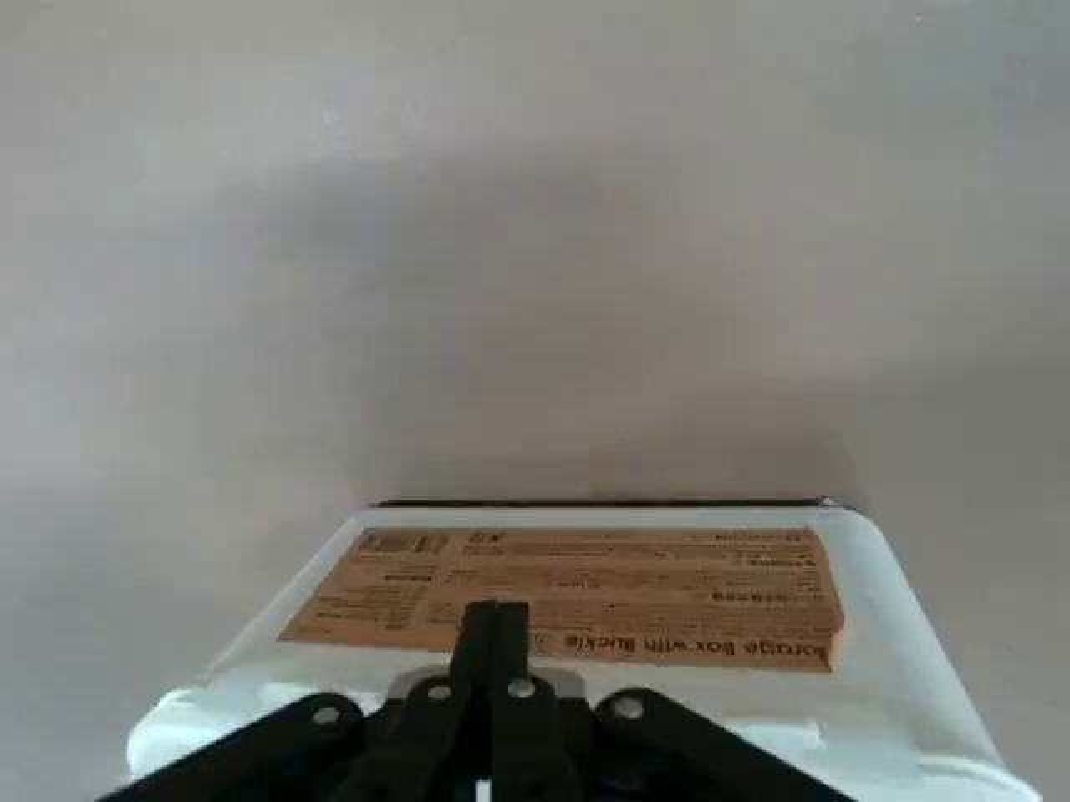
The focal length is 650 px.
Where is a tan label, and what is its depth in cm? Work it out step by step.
Location: (686, 597)
Opposite edges: (326, 576), (839, 601)
Apparent size = sqrt((839 - 326)**2 + (601 - 576)**2) = 514 px
Real size ~ 15.3 cm
Distance from the camera = focal length * real size / apparent size = 650 * 15.3 / 514 = 19.3 cm
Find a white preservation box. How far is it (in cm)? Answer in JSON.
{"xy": [886, 727], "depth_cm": 13.1}
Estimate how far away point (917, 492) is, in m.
0.212
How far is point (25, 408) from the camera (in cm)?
28.2
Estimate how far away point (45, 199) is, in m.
0.238
